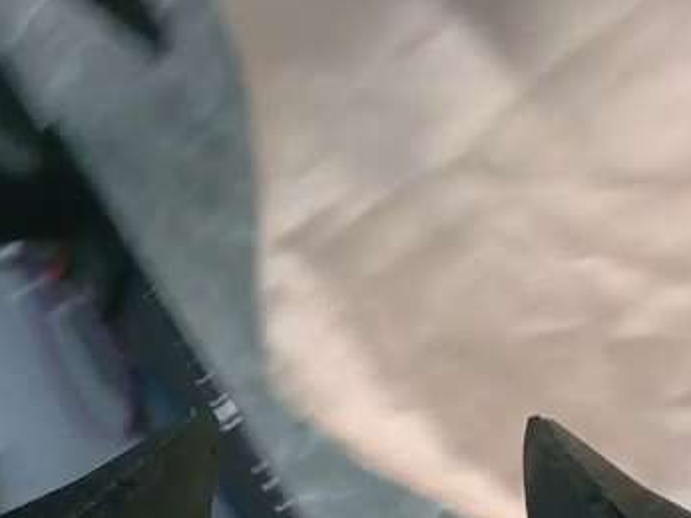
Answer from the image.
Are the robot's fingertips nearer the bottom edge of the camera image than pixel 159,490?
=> No.
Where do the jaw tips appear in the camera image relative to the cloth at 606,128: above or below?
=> Below.
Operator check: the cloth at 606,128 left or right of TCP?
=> Right.
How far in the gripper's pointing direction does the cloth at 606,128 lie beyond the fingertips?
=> Roughly 112 millimetres.
